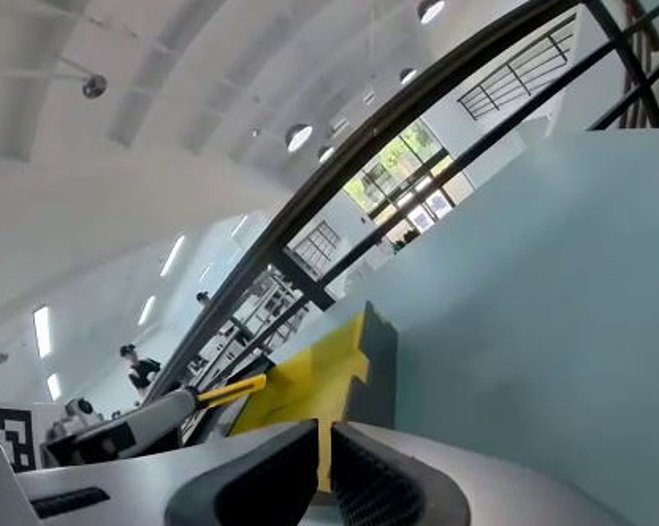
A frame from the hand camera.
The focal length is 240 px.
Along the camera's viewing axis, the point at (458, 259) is 31 cm out.
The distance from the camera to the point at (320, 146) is 609 cm.
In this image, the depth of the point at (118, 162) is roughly 236 cm.
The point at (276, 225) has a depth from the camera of 68 cm.
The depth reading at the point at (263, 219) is 522 cm.
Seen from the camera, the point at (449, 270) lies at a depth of 30 cm.
